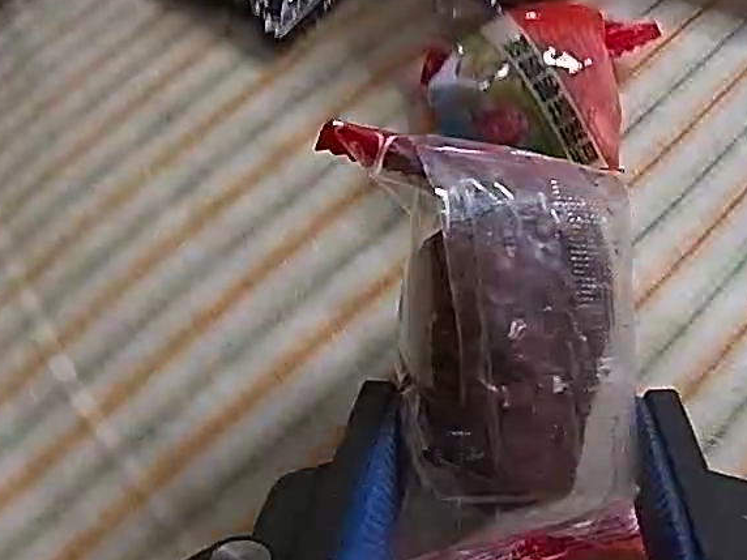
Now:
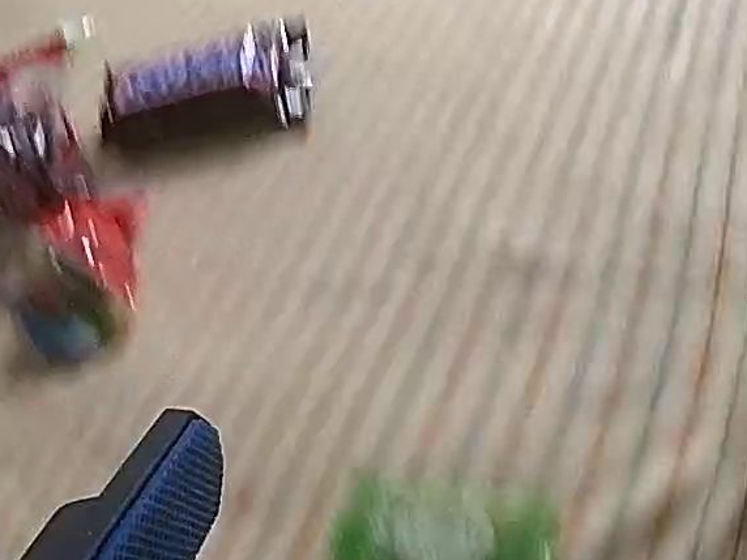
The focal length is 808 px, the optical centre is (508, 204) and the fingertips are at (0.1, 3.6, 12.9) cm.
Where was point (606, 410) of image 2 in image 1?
out of view
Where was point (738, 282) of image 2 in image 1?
out of view
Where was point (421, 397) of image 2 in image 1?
out of view
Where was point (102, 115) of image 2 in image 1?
out of view
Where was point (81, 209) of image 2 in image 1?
[573, 5]
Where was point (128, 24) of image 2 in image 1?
out of view
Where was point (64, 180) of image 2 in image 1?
out of view
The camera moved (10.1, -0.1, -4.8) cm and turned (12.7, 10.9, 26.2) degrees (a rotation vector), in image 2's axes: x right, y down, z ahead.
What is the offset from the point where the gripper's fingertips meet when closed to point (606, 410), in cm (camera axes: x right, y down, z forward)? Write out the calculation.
Same point in image 1: out of view, so can't triangulate
Estimated depth ≈ 18.0 cm
Right of the camera = (x - centre x) · depth / focal length = (606 - 508) · 18.0 / 808 = 2.2 cm
Down from the camera = (y - centre y) · depth / focal length = (410 - 204) · 18.0 / 808 = 4.6 cm
From the fingertips = (right, down, depth) - fingertips = (2.2, 4.6, 18.0) - (0.1, 3.6, 12.9) = (2.1, 1.0, 5.1) cm
Between the fingers? no
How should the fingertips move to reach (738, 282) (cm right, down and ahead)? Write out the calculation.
Same point in image 1: out of view, so can't triangulate
Estimated depth ≈ 19.7 cm
Right of the camera ≈ 5.8 cm
Down from the camera ≈ 2.0 cm
From the fingertips = (right, down, depth) - fingertips = (5.8, 2.0, 19.7) - (0.1, 3.6, 12.9) = (5.7, -1.6, 6.8) cm
Between the fingers? no
